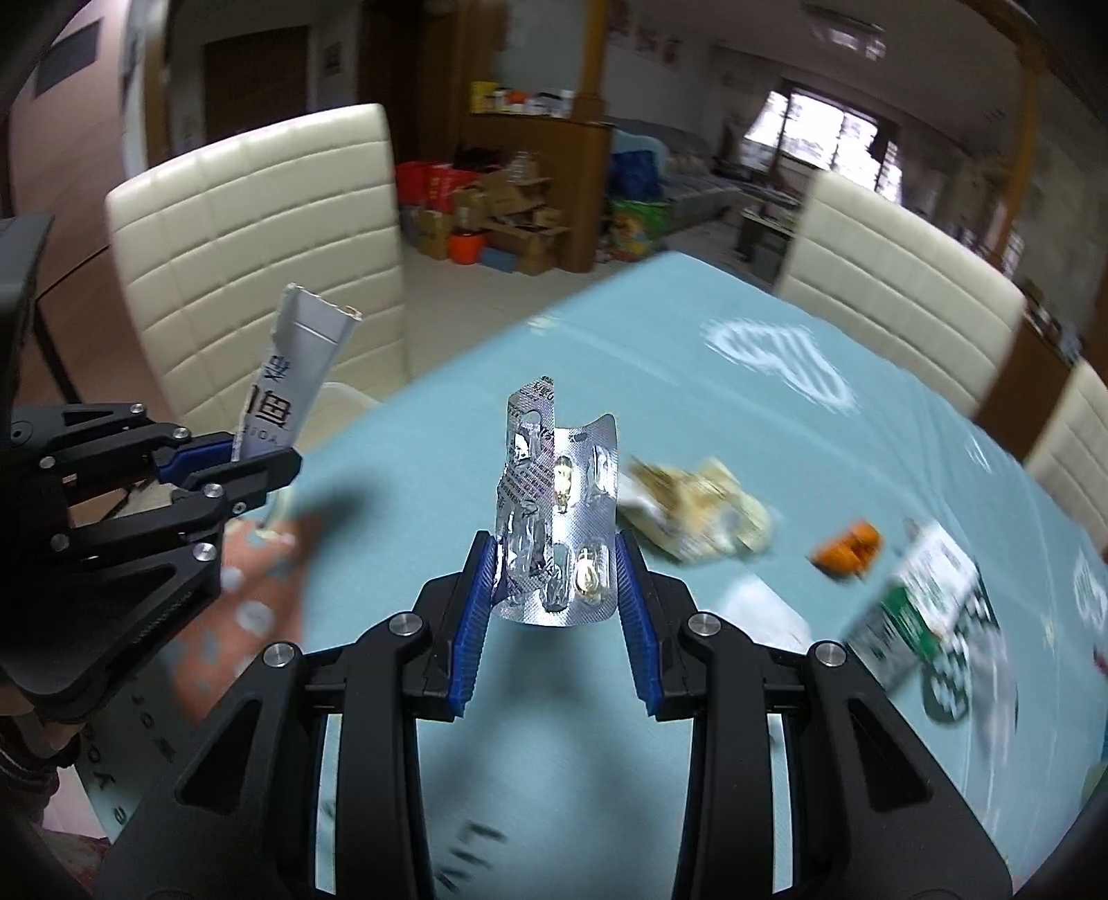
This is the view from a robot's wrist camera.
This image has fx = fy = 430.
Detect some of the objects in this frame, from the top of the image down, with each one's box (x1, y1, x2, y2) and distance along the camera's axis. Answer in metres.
1. cream leather chair: [106, 105, 409, 449]; 0.422 m
2. gray sofa: [607, 118, 743, 232]; 2.919 m
3. blue bag: [609, 150, 662, 202]; 2.218 m
4. cardboard box: [477, 170, 549, 217]; 1.948 m
5. cardboard box: [454, 186, 488, 231]; 2.001 m
6. cardboard box: [533, 206, 562, 228]; 2.011 m
7. cardboard box: [418, 209, 454, 260]; 2.135 m
8. cardboard box: [485, 220, 569, 276]; 2.067 m
9. orange bucket: [447, 233, 487, 265]; 2.159 m
10. crumpled yellow wrapper: [618, 458, 773, 561]; 0.205 m
11. white crumpled tissue: [706, 575, 813, 744]; 0.190 m

